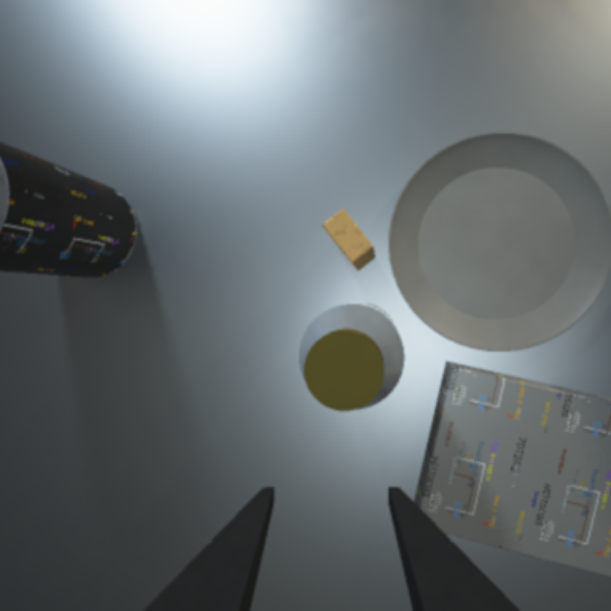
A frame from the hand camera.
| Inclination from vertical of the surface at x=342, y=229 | 90 deg |
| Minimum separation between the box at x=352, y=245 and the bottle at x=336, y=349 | 0.8 in |
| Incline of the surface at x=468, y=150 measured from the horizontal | 28 deg |
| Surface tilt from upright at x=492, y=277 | 90 deg |
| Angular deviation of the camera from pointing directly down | 9 deg |
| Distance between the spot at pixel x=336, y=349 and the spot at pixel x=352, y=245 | 3.4 in |
